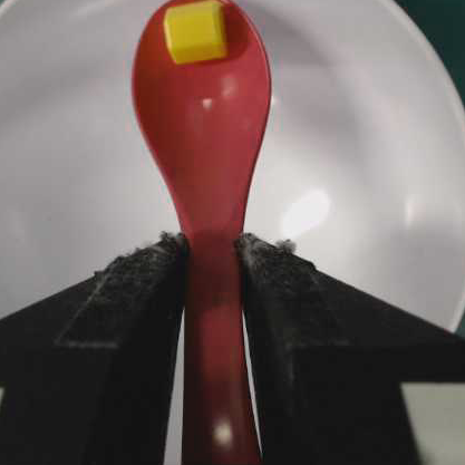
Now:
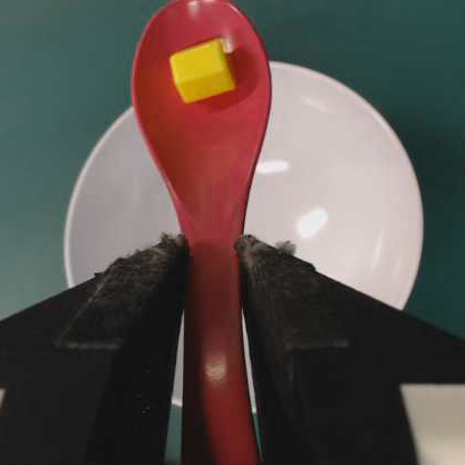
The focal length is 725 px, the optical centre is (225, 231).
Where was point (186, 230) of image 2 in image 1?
moved
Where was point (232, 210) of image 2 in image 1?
moved
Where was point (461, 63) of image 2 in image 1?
out of view
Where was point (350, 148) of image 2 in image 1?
[357, 62]
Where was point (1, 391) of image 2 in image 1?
on the gripper
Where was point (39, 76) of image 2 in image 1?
out of view
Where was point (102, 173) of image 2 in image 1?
out of view
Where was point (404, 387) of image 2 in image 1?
on the gripper
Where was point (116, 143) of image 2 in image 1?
out of view
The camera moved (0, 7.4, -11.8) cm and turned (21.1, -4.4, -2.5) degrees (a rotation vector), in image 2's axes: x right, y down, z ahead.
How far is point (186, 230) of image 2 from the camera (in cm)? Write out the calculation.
Match in image 1: it moved, so can't triangulate
Depth by eye: about 15.5 cm
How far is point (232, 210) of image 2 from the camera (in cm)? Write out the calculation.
Match in image 1: it moved, so can't triangulate
Depth by eye: about 15.8 cm
